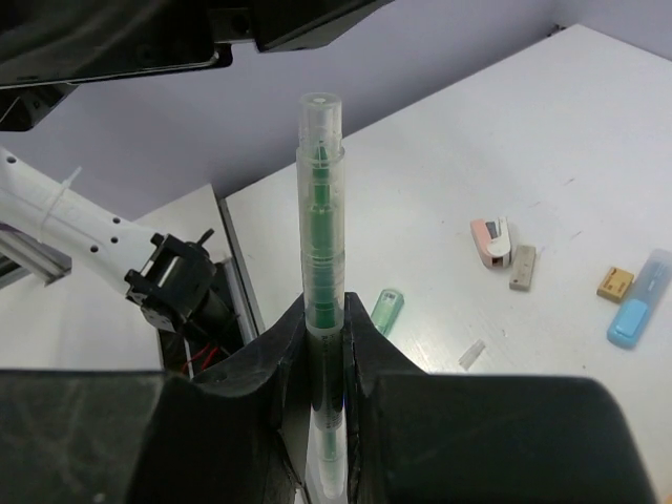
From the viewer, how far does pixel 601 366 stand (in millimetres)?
381

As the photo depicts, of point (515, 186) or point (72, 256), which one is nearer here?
point (72, 256)

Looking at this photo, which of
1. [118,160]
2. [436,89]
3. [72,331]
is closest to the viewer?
[72,331]

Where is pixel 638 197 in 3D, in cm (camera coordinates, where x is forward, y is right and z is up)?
(47.8, 34.5, 6.0)

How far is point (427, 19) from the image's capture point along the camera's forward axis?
686 mm

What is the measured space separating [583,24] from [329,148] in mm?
847

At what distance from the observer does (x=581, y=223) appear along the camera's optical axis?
0.479m

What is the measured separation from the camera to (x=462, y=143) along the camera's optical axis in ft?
2.026

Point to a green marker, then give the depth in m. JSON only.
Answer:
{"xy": [385, 311], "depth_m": 0.468}

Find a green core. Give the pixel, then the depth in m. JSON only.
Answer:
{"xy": [320, 252], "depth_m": 0.095}

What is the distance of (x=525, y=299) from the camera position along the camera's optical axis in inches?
17.41

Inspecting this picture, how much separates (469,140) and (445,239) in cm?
19.1

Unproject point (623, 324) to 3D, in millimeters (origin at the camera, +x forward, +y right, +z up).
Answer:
(384, 262, -72)

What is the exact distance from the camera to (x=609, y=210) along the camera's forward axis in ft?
1.573

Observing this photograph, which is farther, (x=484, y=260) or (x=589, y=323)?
(x=484, y=260)

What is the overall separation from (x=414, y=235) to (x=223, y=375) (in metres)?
0.477

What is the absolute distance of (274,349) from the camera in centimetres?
9.1

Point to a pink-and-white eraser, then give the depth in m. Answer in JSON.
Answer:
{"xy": [490, 237], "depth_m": 0.475}

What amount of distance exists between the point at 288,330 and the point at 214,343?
0.435 meters

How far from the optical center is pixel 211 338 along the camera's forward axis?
49.9 centimetres

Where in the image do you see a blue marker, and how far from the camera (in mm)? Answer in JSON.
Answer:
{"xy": [638, 313], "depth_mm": 386}
